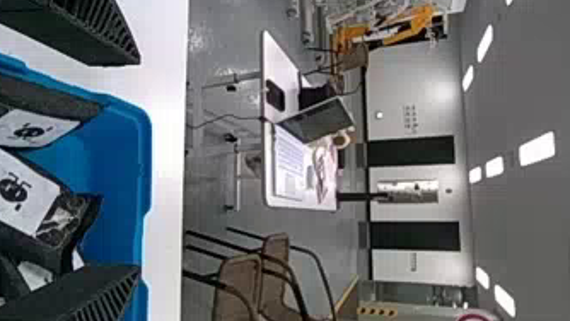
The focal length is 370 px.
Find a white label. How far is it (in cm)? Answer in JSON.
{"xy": [11, 193], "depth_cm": 31.5}
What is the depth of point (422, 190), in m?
8.301
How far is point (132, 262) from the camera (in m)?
0.414
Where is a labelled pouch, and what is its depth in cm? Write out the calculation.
Pixel: (29, 219)
Edges: (6, 252), (39, 168)
Size in the image = √((39 − 6)² + (252 − 168)²) = 90 px
Real size ≈ 7.7 cm
Distance from the camera = focal length × real size ÷ size in the image = 370 × 7.7 ÷ 90 = 31.7 cm
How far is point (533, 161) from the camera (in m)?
4.761
